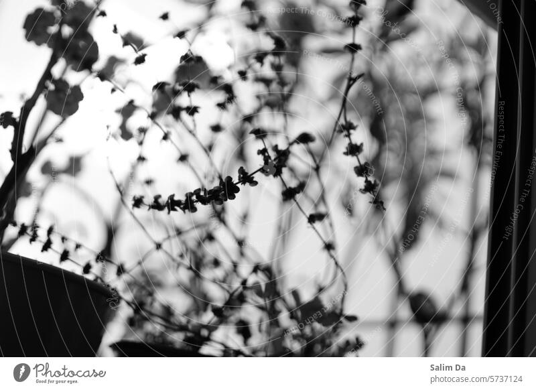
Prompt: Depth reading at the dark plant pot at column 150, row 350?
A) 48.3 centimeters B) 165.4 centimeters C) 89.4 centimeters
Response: C

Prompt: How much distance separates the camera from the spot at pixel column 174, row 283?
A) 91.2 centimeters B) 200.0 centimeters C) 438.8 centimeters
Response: A

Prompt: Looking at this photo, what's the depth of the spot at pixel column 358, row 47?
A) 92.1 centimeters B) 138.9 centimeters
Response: A

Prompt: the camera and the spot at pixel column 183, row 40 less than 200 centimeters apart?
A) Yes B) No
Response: A

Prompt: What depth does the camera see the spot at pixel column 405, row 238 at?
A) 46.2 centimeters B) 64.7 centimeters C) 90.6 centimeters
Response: C

